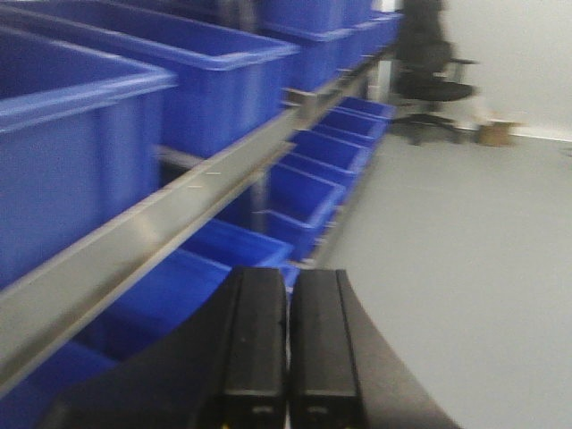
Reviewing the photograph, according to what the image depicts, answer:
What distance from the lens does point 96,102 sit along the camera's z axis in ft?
1.439

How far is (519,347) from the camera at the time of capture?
4.631 feet

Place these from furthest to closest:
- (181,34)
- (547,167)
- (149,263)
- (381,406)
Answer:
(547,167), (181,34), (149,263), (381,406)

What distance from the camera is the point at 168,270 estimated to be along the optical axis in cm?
87.5

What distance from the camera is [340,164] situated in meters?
2.063

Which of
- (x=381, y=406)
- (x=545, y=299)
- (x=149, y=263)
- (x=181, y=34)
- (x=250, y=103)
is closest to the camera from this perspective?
(x=381, y=406)

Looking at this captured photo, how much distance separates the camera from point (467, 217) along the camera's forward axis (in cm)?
225.8

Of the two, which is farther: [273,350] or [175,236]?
[175,236]

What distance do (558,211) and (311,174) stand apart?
1514 mm

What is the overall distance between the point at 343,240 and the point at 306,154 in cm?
45.1

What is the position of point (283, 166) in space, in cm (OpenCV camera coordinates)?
(2.7, -10.4, 165.3)

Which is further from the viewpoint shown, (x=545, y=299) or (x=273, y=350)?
(x=545, y=299)

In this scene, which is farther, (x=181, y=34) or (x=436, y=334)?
(x=436, y=334)

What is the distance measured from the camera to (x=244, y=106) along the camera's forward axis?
791mm

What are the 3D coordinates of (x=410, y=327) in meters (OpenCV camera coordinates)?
(0.452, 0.450, 1.495)

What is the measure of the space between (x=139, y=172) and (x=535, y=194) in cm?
256.4

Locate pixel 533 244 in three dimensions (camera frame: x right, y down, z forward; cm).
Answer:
(115.7, 22.6, 200.8)

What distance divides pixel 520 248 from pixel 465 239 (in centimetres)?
22.7

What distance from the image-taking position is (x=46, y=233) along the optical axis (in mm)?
438

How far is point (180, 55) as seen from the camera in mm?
658

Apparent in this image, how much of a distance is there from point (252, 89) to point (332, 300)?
73.6 cm

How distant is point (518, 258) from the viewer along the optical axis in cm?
189.4

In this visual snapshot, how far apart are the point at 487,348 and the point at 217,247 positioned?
932mm
